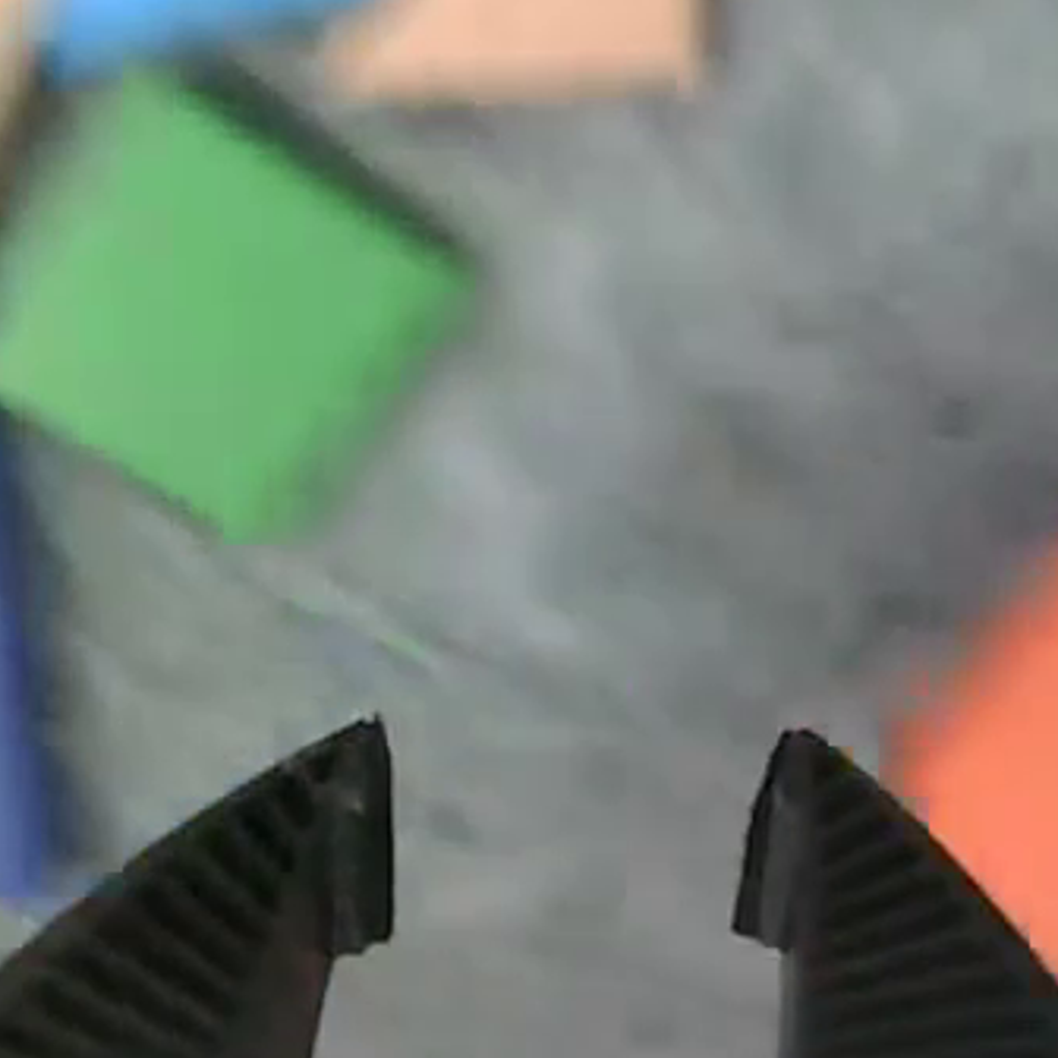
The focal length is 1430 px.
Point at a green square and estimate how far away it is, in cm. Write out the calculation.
Pixel: (199, 310)
Edge pixels: (23, 202), (376, 420)
Apparent span = √((376 - 23)² + (420 - 202)²) = 415 px
Actual span ≈ 4.0 cm
Depth = focal length · actual span / apparent span = 1430 · 4.0 / 415 = 13.8 cm
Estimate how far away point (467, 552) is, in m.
0.15
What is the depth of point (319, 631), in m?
0.16
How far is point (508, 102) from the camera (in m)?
0.14
